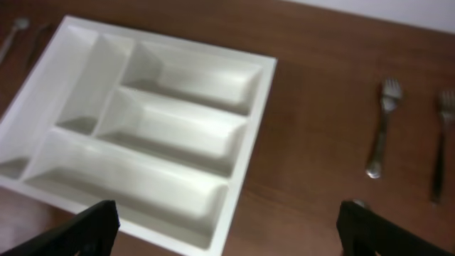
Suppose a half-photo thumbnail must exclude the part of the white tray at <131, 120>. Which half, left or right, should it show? Right
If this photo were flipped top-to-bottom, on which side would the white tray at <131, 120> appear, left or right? Left
